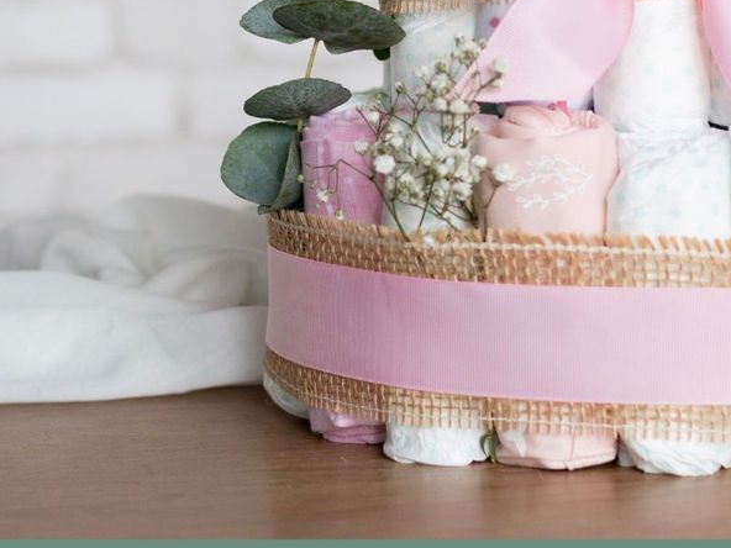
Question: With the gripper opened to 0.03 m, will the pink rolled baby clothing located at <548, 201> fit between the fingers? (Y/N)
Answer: N

